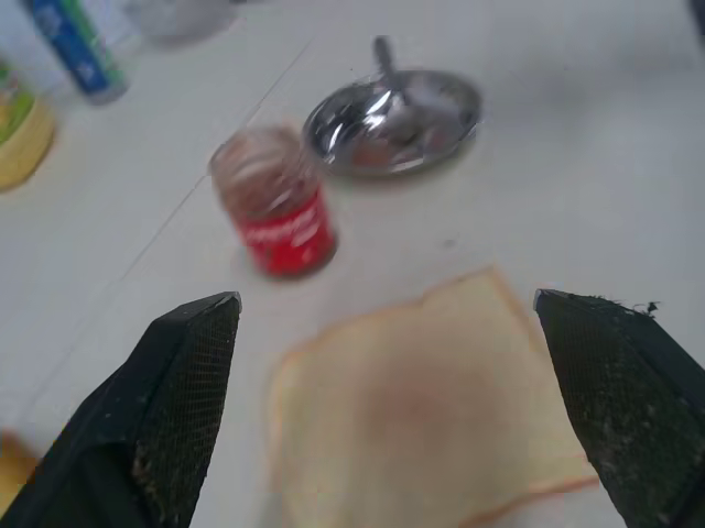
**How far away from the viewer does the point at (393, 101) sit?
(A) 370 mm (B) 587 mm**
A

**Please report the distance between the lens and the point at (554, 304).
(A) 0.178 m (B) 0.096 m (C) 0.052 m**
B

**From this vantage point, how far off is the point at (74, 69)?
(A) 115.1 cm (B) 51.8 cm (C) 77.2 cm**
B

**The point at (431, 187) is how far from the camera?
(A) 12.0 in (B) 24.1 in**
A

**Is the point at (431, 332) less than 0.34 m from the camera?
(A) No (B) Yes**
B

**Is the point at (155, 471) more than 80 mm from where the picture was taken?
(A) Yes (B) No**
B

